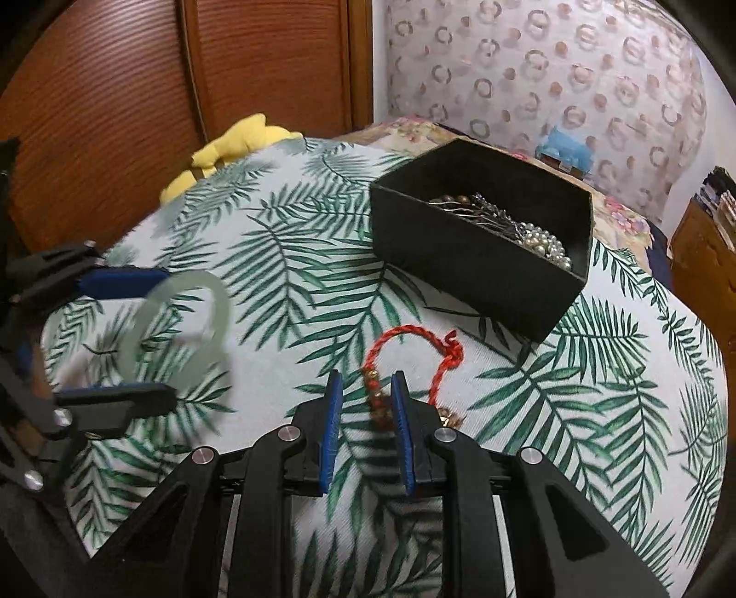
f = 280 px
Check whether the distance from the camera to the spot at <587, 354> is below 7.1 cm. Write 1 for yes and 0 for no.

0

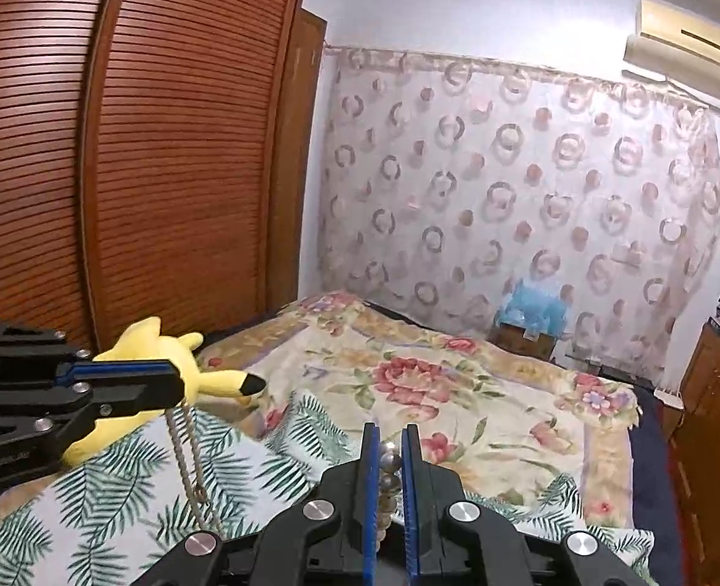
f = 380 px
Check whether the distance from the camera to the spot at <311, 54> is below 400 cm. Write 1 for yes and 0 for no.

1

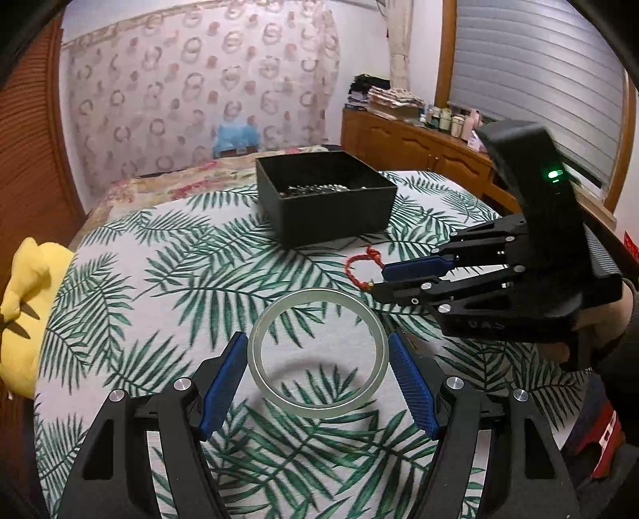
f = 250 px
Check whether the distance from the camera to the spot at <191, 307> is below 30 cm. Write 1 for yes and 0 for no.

1

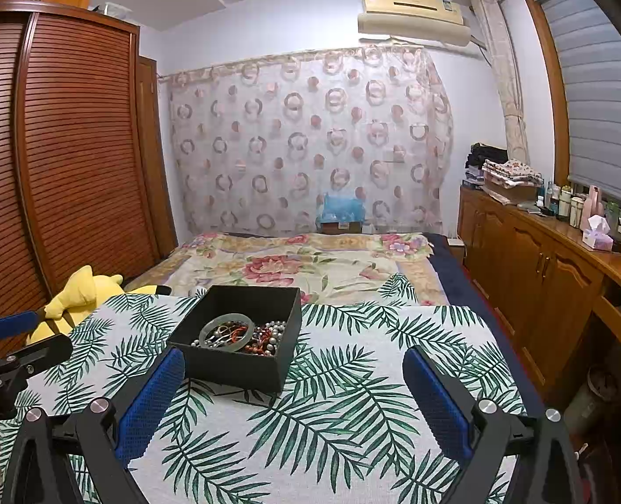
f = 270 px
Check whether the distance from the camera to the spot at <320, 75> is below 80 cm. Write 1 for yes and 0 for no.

0

